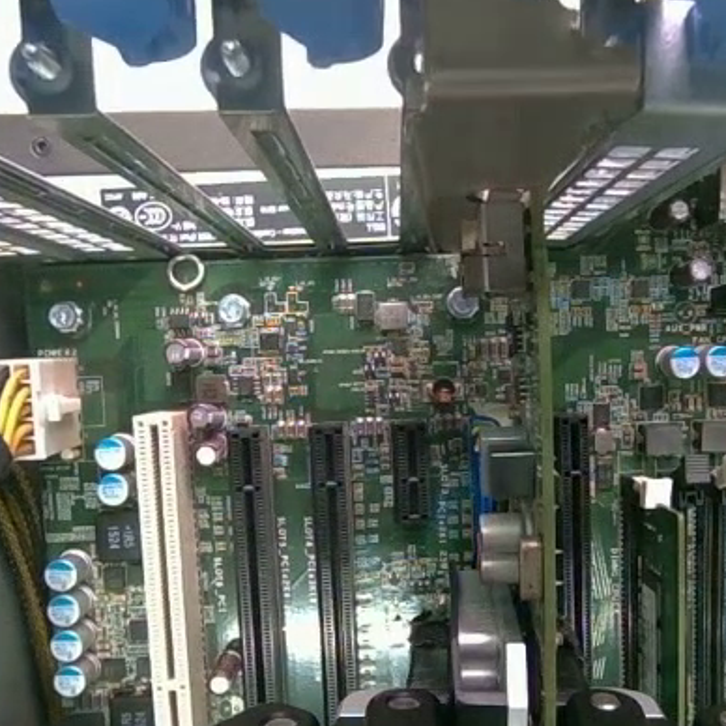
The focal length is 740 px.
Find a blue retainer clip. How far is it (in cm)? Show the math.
Pixel: (116, 2)
Opposite edges: (55, 11), (193, 11)
Size in the image = 193 - 55 = 138 px
True size ~ 1.2 cm
Depth = focal length * true size / size in the image = 740 * 1.2 / 138 = 6.4 cm
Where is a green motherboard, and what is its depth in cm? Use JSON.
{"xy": [360, 350], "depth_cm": 19.1}
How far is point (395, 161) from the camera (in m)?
0.110
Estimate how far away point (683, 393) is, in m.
0.197
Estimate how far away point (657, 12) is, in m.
0.079
